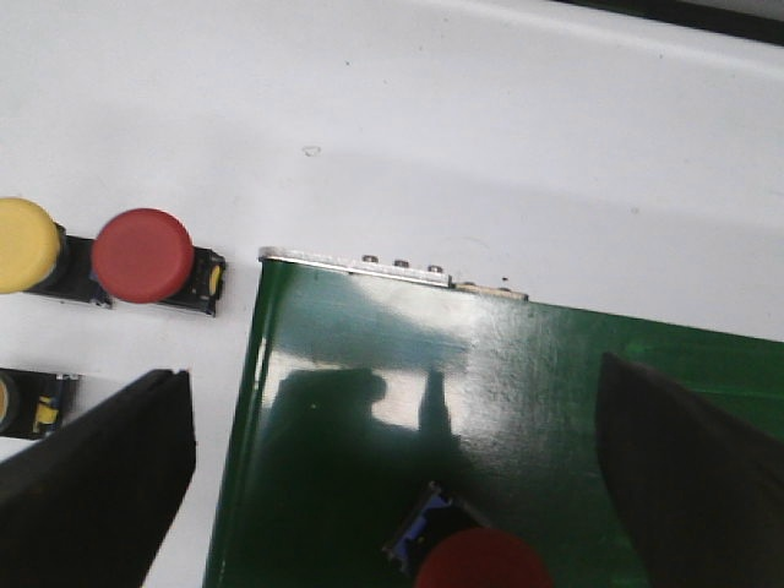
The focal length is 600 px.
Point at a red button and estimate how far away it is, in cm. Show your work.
Position in the image: (142, 250)
Endpoints: (92, 255), (192, 255)
Size in pixels = 192 - 92 = 100 px
Actual size ≈ 3.9 cm
Depth = focal length · actual size / size in pixels = 600 · 3.9 / 100 = 23.4 cm
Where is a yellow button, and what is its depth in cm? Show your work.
Position in the image: (28, 229)
Endpoints: (30, 201), (30, 287)
Size in pixels = 287 - 201 = 86 px
Actual size ≈ 3.4 cm
Depth = focal length · actual size / size in pixels = 600 · 3.4 / 86 = 23.7 cm
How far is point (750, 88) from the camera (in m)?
0.352
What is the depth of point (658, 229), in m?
0.330
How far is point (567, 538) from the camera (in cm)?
23.2
